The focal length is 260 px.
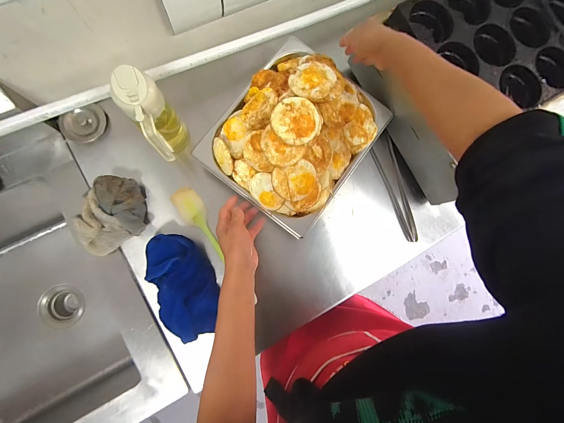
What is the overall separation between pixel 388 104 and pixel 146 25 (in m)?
0.46

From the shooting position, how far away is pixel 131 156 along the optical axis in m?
0.53

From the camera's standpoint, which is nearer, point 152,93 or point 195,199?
point 152,93

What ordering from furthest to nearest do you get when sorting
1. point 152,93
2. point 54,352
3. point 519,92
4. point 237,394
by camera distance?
point 54,352
point 519,92
point 152,93
point 237,394

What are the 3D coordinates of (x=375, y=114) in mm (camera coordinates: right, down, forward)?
(186, -194, 515)

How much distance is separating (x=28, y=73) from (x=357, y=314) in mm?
744

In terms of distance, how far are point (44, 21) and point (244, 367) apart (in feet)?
1.81

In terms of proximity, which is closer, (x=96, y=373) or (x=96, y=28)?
(x=96, y=28)

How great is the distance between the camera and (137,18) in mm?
412

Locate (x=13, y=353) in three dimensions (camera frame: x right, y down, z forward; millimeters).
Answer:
(-659, 350, 635)

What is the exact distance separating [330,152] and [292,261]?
0.764 feet

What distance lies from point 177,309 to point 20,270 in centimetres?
55.1

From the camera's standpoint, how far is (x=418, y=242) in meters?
0.55

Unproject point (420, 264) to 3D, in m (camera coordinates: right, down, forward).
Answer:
(0.688, 0.264, 1.286)

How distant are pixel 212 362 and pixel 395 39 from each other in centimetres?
49.3

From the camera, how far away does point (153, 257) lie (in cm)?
45.1

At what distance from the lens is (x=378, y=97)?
0.54 m

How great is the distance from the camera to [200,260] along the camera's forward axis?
46.4 centimetres

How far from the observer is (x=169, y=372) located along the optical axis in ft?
1.57

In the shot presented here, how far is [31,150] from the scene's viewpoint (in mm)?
485

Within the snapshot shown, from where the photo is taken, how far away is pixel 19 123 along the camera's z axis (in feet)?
1.37

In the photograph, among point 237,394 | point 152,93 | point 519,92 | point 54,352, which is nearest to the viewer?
point 237,394
